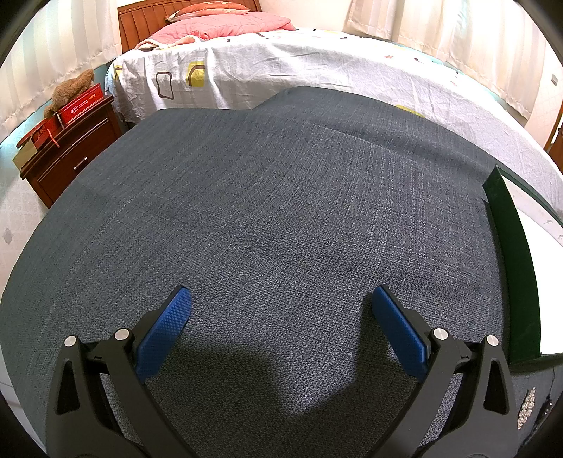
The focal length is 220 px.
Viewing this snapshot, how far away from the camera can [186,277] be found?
11.8cm

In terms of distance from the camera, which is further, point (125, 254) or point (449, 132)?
point (449, 132)

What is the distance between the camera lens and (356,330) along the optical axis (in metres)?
0.101

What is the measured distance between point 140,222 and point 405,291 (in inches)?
7.52

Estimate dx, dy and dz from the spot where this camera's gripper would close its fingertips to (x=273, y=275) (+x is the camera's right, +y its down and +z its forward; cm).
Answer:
(-0.5, -0.8, -1.0)

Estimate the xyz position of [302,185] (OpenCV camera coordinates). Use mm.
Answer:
(16, -31, 162)

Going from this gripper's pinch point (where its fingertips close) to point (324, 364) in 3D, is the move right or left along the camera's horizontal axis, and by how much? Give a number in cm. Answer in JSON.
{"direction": "right", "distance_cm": 2.2}

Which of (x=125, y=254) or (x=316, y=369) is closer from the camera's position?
(x=316, y=369)

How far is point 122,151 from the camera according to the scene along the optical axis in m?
0.208

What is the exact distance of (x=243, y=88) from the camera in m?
0.453

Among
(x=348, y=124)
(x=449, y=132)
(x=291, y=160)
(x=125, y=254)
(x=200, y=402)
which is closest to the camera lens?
(x=200, y=402)

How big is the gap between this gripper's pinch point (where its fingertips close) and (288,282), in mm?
14

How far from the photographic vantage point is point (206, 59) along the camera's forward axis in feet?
1.442

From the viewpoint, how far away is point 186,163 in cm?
18.1

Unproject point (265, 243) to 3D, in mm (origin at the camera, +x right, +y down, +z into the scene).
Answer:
(-10, 10, 132)

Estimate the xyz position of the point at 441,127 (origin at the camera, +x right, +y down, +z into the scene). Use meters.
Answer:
(0.297, -0.185, 0.290)

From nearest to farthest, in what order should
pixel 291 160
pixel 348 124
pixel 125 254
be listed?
pixel 125 254, pixel 291 160, pixel 348 124

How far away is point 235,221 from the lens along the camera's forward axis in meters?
0.142

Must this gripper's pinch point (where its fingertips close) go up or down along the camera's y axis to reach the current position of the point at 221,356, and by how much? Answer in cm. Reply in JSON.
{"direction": "down", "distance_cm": 3.1}

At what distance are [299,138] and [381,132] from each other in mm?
123

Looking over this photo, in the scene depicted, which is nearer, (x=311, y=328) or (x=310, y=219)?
(x=311, y=328)

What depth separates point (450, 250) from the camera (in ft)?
0.420

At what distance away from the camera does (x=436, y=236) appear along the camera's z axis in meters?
0.136

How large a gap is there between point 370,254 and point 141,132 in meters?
0.309

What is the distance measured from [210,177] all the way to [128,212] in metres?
0.077

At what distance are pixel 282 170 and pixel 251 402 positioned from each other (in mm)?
161

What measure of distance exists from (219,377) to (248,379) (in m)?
0.015
